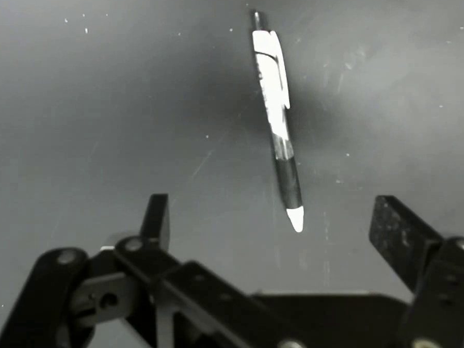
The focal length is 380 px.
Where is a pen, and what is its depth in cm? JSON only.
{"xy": [273, 95], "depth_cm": 22.4}
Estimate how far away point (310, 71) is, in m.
0.223
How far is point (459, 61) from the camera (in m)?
0.213
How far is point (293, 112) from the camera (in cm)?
23.3
